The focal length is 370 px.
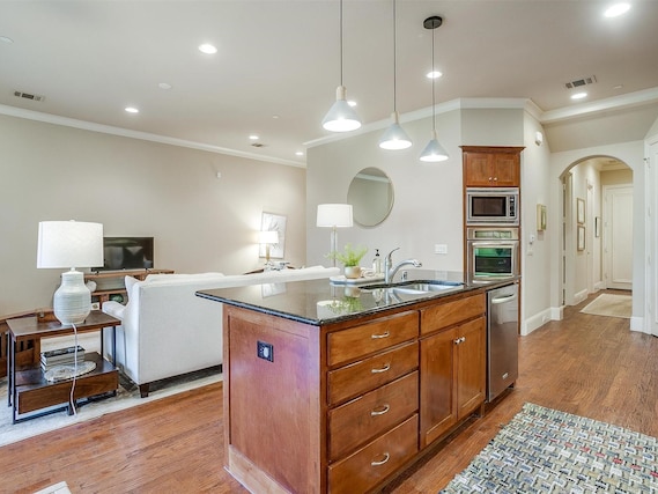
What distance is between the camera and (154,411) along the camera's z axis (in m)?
2.68

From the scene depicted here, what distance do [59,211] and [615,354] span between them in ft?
23.9

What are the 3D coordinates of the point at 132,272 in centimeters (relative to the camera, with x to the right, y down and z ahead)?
(-307, 40, 575)

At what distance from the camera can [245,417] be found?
6.05ft

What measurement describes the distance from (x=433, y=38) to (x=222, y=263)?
5.39m

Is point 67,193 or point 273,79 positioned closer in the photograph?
point 273,79

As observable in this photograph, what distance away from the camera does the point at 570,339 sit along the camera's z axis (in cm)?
456

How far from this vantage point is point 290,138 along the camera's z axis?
21.1 feet

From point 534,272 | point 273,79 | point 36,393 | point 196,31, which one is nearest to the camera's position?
point 36,393

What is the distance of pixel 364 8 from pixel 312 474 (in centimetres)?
301

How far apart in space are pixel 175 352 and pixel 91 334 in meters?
2.31

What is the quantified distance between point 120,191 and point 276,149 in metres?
2.88

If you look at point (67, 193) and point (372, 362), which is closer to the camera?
point (372, 362)

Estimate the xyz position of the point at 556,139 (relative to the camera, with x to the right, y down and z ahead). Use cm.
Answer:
(337, -159, 546)

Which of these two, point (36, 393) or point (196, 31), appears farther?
point (196, 31)

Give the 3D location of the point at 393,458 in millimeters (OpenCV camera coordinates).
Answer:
(315, 1031, 1795)

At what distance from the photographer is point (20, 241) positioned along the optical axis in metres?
4.98

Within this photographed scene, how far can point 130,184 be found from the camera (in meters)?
5.98

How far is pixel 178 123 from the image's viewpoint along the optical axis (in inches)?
219

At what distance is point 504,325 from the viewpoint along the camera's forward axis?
279cm

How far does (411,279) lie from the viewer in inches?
111

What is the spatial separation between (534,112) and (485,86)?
1220mm

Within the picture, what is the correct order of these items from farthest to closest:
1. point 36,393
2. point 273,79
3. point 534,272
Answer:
1. point 534,272
2. point 273,79
3. point 36,393
